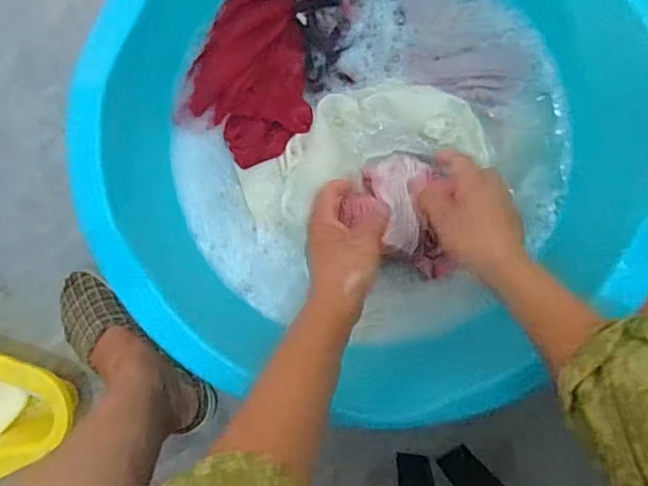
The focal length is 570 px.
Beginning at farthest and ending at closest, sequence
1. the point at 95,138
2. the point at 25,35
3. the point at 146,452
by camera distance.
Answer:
the point at 25,35, the point at 146,452, the point at 95,138

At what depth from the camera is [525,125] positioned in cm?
55.5

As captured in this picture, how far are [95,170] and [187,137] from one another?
0.479 ft

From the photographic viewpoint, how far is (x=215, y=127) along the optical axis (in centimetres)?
58.1

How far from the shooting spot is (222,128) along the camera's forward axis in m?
0.580

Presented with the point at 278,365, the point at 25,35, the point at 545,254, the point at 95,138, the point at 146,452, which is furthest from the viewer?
the point at 25,35

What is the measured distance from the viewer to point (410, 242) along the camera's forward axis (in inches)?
21.64

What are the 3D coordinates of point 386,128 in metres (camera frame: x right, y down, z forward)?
(0.061, -0.113, 0.560)

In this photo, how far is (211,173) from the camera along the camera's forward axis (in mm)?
582

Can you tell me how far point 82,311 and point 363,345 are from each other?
327 mm

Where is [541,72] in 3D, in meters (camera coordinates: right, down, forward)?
(0.205, -0.162, 0.545)

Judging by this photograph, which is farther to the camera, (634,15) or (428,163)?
(428,163)

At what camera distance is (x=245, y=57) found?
1.852 ft

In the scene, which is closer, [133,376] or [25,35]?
[133,376]

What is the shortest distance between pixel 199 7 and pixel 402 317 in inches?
13.96

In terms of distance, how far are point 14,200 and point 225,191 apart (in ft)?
0.959

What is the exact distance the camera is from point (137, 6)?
0.456 metres

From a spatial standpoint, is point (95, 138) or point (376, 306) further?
point (376, 306)

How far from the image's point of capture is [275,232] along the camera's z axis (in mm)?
575

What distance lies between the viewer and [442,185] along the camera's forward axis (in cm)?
51.2

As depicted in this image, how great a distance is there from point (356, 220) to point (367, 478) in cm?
31.6

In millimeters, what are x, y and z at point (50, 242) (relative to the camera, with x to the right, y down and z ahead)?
(-330, -1, 672)

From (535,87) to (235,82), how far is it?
29.2 centimetres
